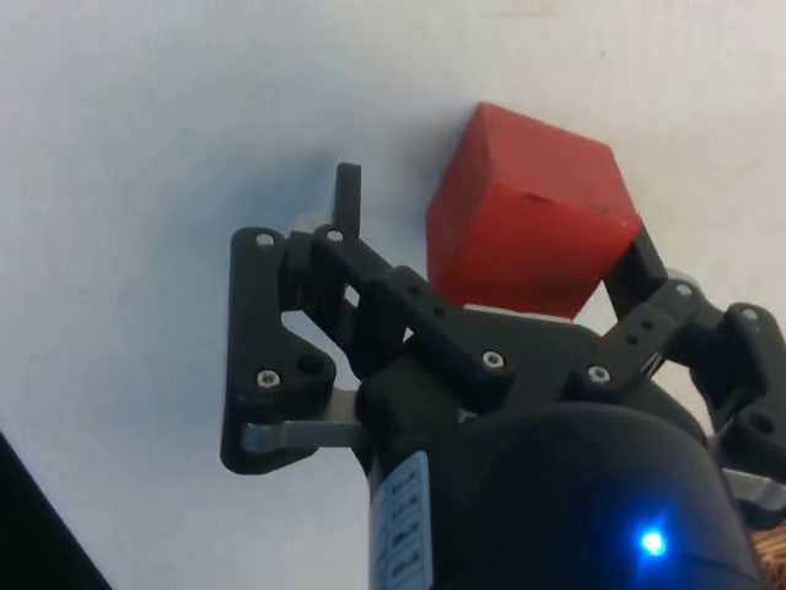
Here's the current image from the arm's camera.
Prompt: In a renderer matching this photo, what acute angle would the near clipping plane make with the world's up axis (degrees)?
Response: 48

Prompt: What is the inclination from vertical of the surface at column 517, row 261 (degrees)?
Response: 88

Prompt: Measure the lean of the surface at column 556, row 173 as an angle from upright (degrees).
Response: 1

